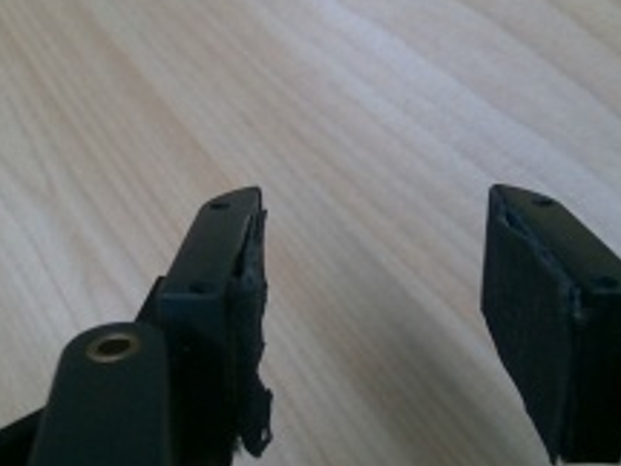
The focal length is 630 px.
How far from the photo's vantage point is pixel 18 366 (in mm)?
144

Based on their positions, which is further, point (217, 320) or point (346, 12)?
point (346, 12)

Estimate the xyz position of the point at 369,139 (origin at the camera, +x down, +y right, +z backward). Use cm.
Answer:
(-2.3, 1.4, -15.0)

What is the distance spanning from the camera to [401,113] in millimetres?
151

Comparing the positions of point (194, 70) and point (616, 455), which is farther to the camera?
point (194, 70)

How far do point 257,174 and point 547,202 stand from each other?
0.078 m

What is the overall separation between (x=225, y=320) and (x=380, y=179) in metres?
0.082

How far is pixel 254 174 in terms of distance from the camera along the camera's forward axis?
0.152 m

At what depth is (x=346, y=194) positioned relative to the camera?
14.7cm

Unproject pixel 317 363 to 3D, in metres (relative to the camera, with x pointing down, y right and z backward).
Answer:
(0.028, 0.002, -0.135)

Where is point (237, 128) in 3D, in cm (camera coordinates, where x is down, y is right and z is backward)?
(-2.7, -1.8, -15.7)

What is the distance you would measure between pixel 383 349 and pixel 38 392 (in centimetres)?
7.7

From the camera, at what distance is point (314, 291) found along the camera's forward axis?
14.0cm

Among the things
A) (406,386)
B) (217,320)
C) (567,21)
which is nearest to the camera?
(217,320)

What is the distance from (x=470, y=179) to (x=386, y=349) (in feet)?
0.142

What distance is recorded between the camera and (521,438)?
0.124m

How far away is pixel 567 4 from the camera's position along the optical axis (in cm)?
15.5

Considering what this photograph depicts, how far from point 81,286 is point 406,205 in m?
0.078

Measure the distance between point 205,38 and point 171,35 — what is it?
1.0 centimetres

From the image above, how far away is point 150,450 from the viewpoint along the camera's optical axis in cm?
5.4

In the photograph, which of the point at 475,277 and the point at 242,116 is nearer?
the point at 475,277

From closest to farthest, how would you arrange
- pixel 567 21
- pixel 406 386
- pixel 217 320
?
1. pixel 217 320
2. pixel 406 386
3. pixel 567 21

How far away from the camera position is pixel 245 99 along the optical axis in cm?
15.9
